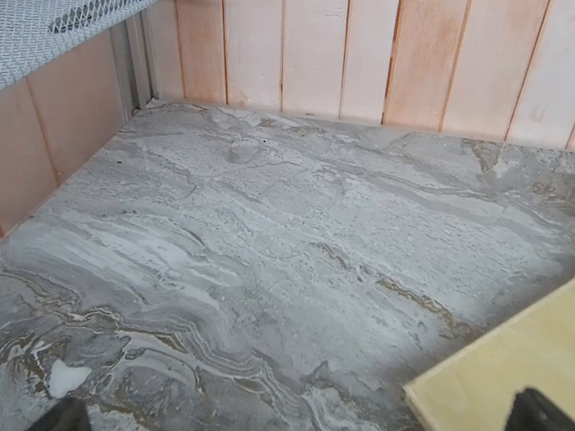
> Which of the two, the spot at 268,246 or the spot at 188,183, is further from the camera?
the spot at 188,183
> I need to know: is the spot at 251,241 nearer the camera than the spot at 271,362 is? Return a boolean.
false
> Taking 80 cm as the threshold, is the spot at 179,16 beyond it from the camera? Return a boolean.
false
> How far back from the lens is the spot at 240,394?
22.8 cm
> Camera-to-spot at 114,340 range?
25.0 cm
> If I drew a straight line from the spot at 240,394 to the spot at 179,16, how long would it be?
35.5 cm
